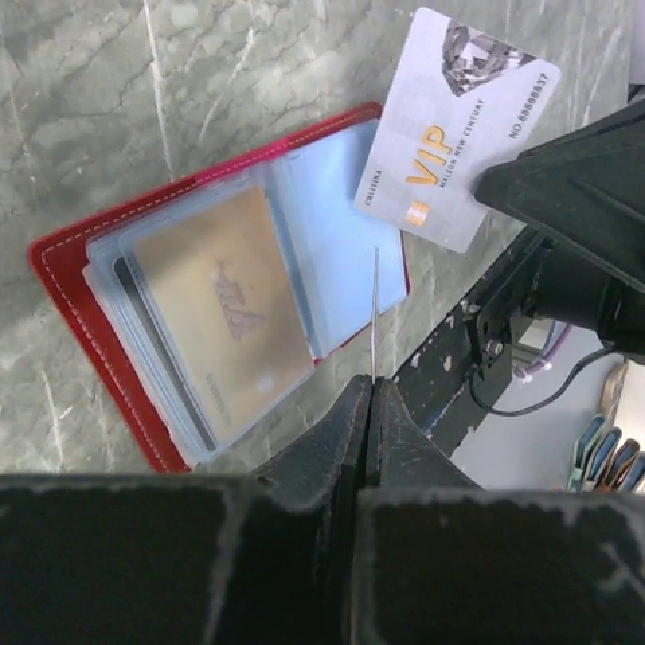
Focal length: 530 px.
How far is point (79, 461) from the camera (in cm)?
17.8
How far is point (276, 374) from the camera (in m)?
0.222
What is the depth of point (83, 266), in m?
0.159
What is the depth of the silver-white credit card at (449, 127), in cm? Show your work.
Real size ≈ 8.2 cm
Endpoints: (404, 228), (491, 37)
Apparent size = √((491 − 404)² + (228 − 37)²) = 210 px
Distance from the camera = focal length × real size / apparent size = 530 × 8.2 / 210 = 20.7 cm
